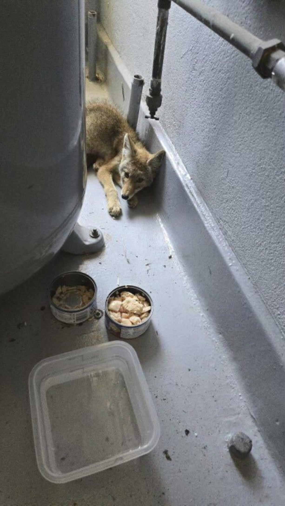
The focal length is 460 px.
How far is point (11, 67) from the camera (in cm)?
51.5
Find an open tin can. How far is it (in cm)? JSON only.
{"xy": [123, 328], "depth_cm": 79.8}
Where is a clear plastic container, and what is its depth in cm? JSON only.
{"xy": [90, 411], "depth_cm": 74.9}
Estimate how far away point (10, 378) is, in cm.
75.7
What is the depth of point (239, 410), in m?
0.77
